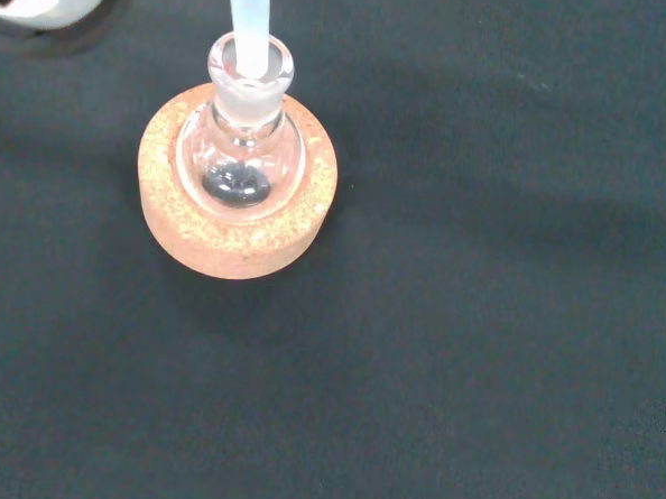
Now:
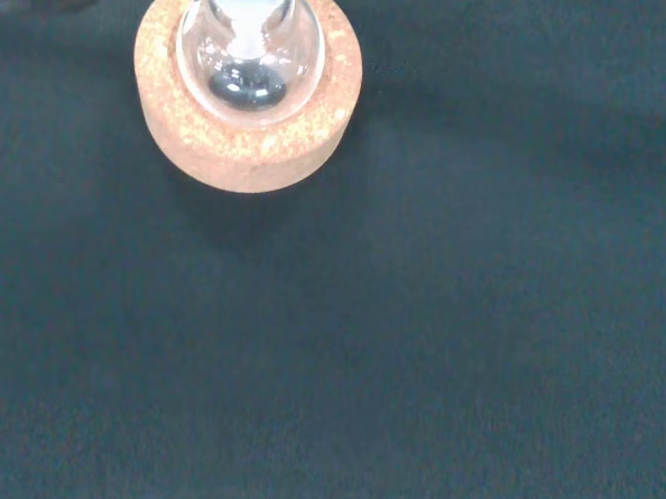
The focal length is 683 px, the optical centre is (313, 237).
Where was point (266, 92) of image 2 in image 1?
[253, 191]
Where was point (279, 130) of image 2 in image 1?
[267, 224]
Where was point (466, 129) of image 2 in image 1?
[429, 218]
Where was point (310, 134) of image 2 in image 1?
[293, 227]
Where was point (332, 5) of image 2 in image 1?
[309, 115]
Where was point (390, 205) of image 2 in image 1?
[365, 287]
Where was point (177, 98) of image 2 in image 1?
[177, 198]
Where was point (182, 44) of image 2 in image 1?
[181, 151]
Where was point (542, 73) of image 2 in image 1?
[492, 167]
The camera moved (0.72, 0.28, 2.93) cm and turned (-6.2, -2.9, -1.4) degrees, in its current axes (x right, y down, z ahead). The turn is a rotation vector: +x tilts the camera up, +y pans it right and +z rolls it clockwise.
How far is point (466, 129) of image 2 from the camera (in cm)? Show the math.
In image 1: (429, 218)
Lens distortion: small
Without the rotation = (429, 218) rotated by (6.2, 2.9, 1.4) degrees = (467, 146)
Parallax in y = 146 - 129 = 17 px
Pixels from centre = 146 - 237 = -91 px
Depth = (focal length · move down - pixels from centre · move ahead) / parallax = (683 · 0.28 - (-91) · 2.93) / 17 = (191.24 - (-266.63)) / 17 = 457.87 / 17 = 26.9 cm
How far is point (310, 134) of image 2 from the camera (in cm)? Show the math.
In image 1: (293, 227)
Lens distortion: small
Without the rotation = (293, 227) rotated by (6.2, 2.9, 1.4) degrees = (329, 153)
Parallax in x = 329 - 310 = 19 px
Pixels from centre = 329 - 313 = 16 px
Depth = (focal length · move right - pixels from centre · move ahead) / parallax = (683 · 0.72 - 16 · 2.93) / 19 = (491.76 - 46.88) / 19 = 444.88 / 19 = 23.4 cm
